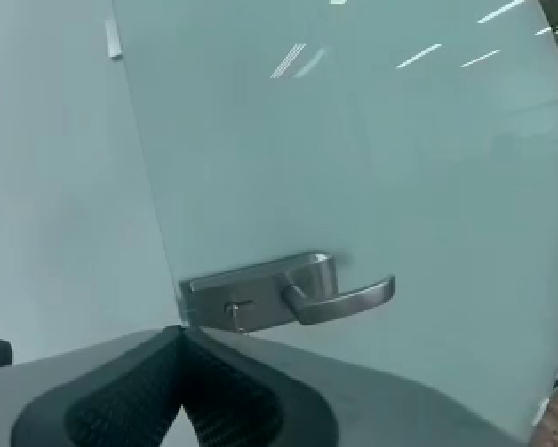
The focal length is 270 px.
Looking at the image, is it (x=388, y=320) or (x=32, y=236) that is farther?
(x=388, y=320)

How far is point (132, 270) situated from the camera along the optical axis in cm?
32.0

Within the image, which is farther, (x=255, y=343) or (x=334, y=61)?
(x=334, y=61)

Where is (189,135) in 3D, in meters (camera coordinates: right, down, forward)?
(-0.095, -0.098, 0.274)

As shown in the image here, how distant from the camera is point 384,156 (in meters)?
0.351

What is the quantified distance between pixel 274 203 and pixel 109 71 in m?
0.283

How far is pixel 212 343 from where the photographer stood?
0.324ft

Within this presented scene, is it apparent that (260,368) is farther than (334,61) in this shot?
No

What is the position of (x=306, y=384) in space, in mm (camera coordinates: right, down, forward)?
(10, 45, 75)

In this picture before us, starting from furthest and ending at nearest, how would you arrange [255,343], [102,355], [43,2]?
[43,2]
[255,343]
[102,355]

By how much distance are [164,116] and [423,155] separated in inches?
13.48

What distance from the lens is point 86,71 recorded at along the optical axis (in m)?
0.265

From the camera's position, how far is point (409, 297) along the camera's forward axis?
398 mm

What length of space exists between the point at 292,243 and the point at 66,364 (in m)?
0.279

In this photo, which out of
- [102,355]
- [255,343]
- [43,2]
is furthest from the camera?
[43,2]

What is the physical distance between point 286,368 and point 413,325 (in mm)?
399

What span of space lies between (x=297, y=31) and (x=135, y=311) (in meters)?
0.431

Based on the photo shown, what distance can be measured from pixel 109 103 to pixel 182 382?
13.43 inches

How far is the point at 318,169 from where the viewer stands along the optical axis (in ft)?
1.070

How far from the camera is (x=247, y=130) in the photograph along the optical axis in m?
0.294

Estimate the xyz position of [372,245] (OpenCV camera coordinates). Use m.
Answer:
(0.120, 0.029, 0.364)

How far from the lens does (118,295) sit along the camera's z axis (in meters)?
0.321

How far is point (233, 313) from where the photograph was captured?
297 mm
